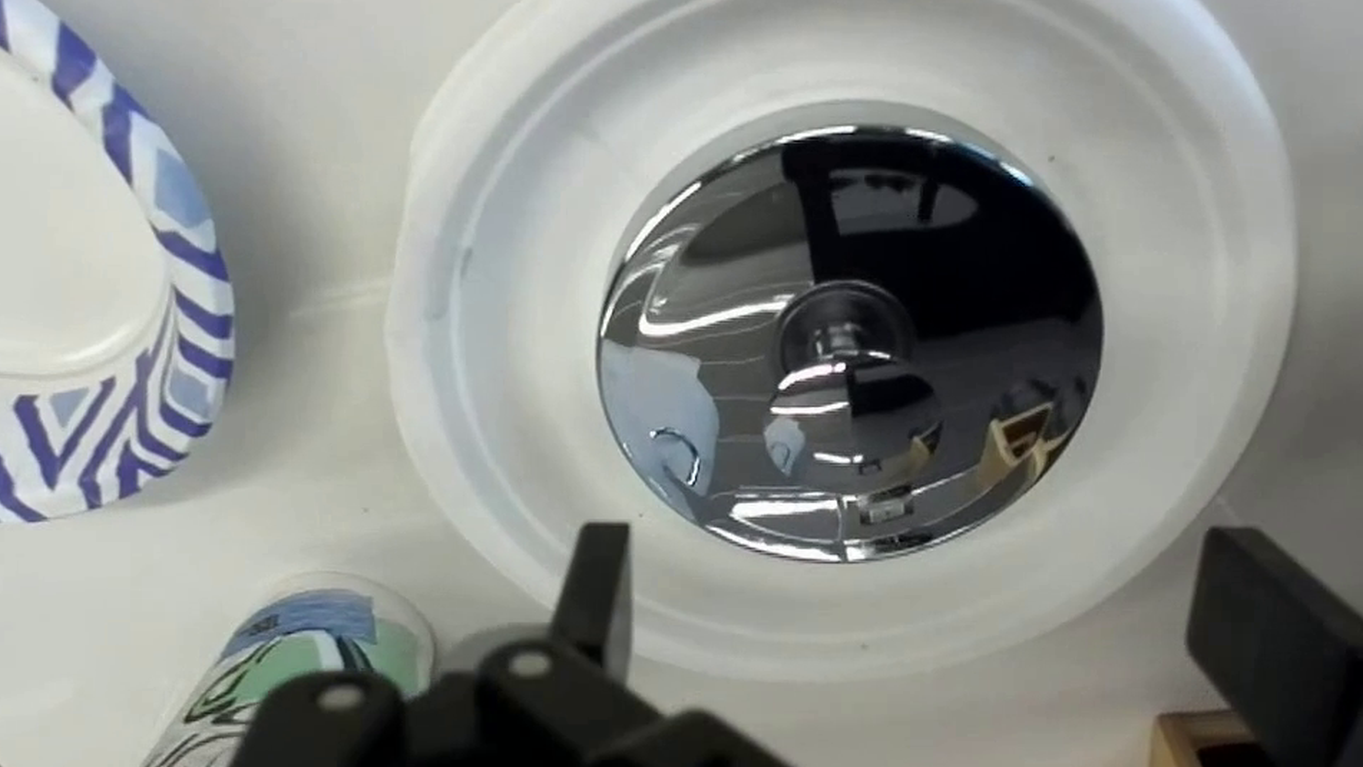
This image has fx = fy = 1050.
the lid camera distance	0.286 meters
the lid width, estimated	0.130 meters
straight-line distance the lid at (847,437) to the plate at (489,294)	0.102 meters
